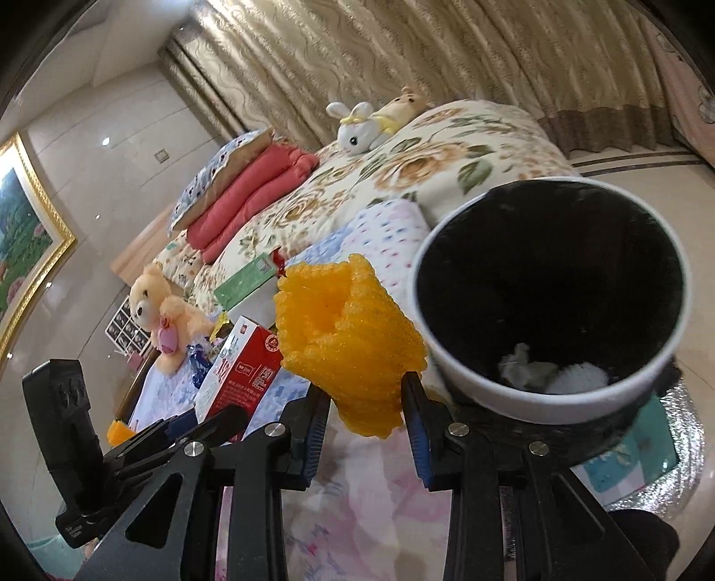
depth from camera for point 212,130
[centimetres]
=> It's 151.4 centimetres away.
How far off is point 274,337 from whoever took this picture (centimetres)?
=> 17.1 centimetres or so.
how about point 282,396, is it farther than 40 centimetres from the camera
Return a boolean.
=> false
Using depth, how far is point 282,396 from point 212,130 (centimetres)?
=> Looks like 217.0 centimetres.
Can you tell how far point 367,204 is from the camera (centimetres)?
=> Maybe 47.2 centimetres.
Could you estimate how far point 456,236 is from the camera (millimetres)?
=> Somewhere near 219 millimetres.
